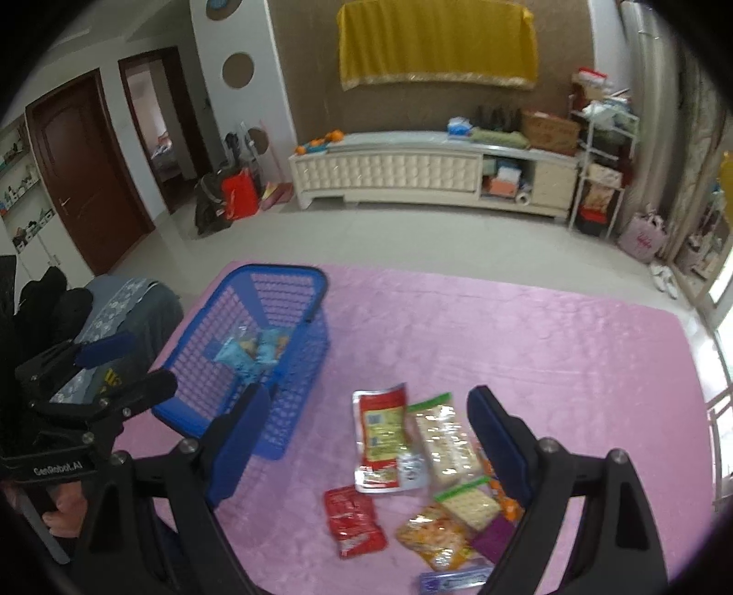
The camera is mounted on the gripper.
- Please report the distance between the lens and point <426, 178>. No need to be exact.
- 48 inches
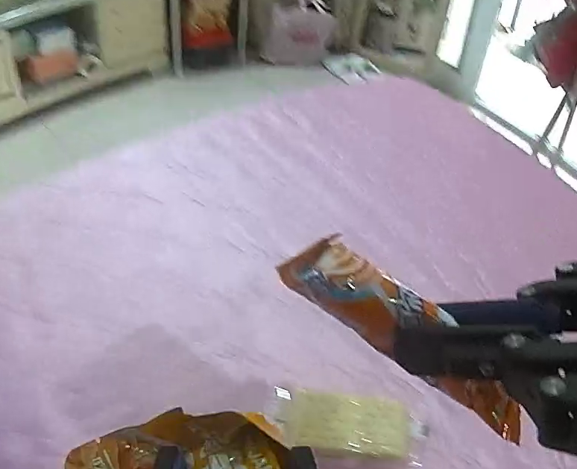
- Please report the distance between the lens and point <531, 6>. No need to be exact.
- 95 inches
